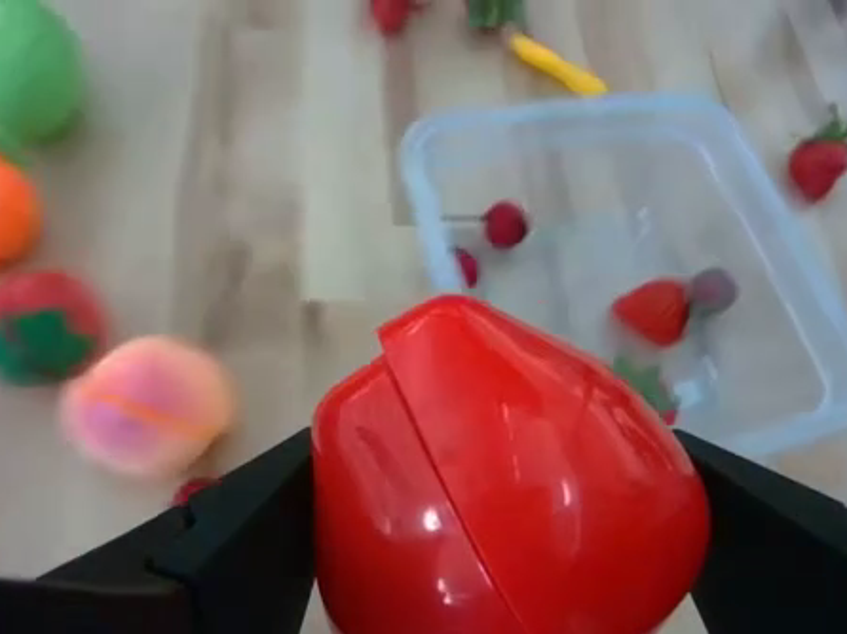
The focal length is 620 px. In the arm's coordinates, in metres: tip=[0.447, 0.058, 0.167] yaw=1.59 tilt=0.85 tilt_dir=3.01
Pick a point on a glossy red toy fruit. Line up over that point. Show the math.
Glossy red toy fruit: at (509, 496)
Spot straight below the gripper: (493, 455)
Error right in the picture ≈ -0.005 m, ignoring height (the point only appears right of the landing spot because of the viewpoint)
Error up in the picture ≈ -0.015 m
Picture right, in the arm's axes = (cos(yaw), sin(yaw)) = (cos(1.59), sin(1.59)) = (-0.019, 1.000)
Picture up, in the arm's axes = (-sin(yaw), cos(yaw)) = (-1.000, -0.019)
Move = error right × picture right + error up × picture up = -0.005 × (-0.019, 1.000) + (-0.015) × (-1.000, -0.019) = (0.015, -0.005) m
Goal = tip + move = (0.447, 0.058) + (0.015, -0.005) = (0.462, 0.053) m
Distance to move = √(0.015² + (-0.005)²) = 0.016 m
Lined up already (within 0.02 m)? 0.016 < 0.02, so yes
